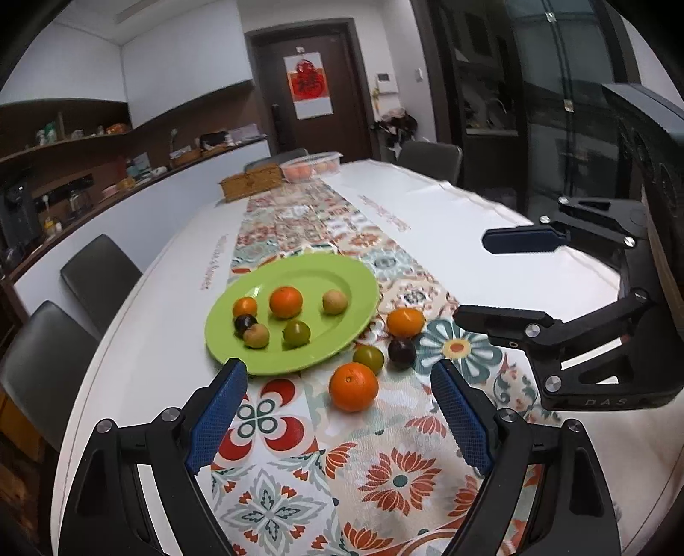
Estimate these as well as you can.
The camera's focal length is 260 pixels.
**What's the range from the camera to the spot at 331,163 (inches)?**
38.8

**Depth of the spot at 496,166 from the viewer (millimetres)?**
1841

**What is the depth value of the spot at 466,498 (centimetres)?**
12.1

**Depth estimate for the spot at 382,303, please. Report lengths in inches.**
12.0

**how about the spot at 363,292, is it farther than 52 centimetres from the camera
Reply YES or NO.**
NO.

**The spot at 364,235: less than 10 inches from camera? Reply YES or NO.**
NO.

